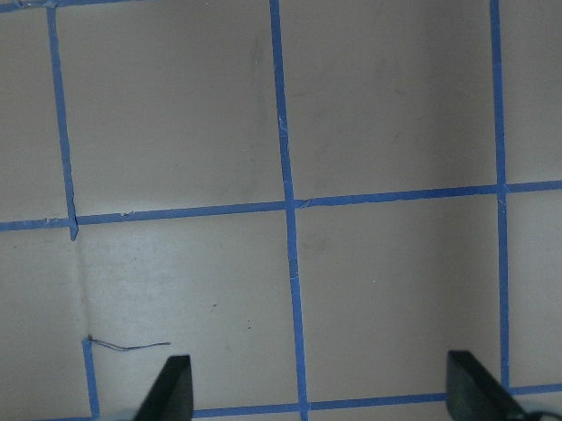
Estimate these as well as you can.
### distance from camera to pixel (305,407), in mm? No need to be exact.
497 mm

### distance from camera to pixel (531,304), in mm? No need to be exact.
481 mm

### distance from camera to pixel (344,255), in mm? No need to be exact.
479 mm

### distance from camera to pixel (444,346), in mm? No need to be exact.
487 mm

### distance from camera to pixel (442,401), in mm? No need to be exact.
493 mm

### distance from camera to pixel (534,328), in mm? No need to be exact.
483 mm

